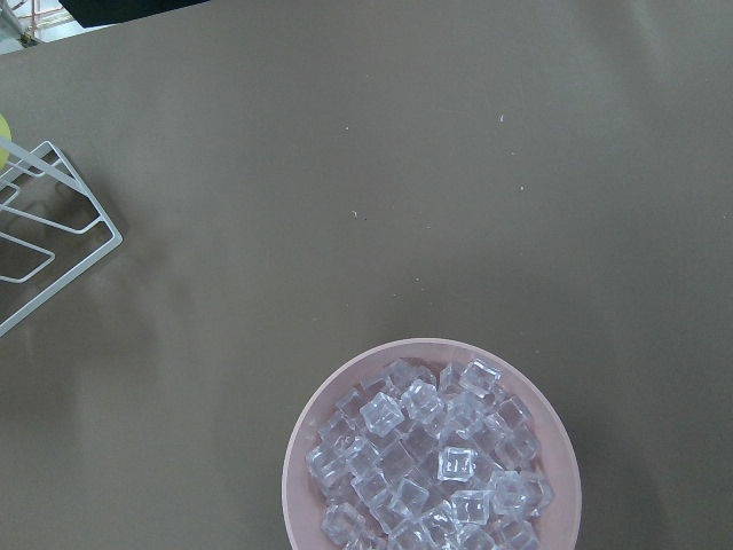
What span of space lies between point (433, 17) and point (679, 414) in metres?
0.426

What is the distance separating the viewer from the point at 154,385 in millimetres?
480

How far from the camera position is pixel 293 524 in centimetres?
36.1

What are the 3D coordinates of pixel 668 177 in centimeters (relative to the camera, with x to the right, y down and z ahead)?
(27.0, -9.1, 47.7)

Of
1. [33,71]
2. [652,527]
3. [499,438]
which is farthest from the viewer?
[33,71]

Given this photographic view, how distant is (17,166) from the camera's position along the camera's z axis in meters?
0.496

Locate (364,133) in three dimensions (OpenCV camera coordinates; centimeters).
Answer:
(-0.2, -13.8, 51.0)

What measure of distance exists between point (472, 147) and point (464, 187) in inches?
1.58

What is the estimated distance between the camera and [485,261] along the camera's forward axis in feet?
1.563

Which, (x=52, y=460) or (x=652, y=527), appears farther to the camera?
(x=52, y=460)

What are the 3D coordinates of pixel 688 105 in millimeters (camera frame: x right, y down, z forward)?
(296, -158, 488)

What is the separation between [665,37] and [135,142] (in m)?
0.522

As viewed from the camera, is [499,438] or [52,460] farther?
[52,460]

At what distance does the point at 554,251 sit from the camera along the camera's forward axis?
473mm

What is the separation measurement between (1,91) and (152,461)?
1.358 ft

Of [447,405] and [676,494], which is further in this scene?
[676,494]

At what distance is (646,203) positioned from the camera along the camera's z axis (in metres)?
0.474

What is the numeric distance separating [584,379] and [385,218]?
0.222 meters

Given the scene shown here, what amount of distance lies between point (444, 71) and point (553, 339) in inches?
10.73

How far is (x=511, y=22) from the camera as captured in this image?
1.703 ft

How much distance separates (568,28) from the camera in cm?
51.3

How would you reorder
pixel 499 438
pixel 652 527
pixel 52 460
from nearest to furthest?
pixel 499 438
pixel 652 527
pixel 52 460

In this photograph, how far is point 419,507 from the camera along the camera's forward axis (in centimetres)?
38.8
